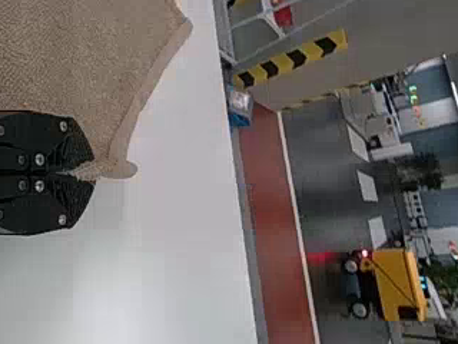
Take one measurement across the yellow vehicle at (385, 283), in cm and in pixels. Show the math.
Actual size ≈ 74.4 cm
Edges: (385, 250), (385, 318)
Size in pixels = 318 − 250 = 68 px
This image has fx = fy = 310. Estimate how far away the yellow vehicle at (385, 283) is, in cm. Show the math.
Depth = focal length × actual size ÷ size in pixels = 310 × 74.4 ÷ 68 = 339.2 cm
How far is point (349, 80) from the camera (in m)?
2.407
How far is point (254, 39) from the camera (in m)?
2.195
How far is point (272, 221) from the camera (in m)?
2.534
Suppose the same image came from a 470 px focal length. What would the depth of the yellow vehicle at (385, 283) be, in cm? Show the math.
Depth = focal length × actual size ÷ size in pixels = 470 × 74.4 ÷ 68 = 514.2 cm
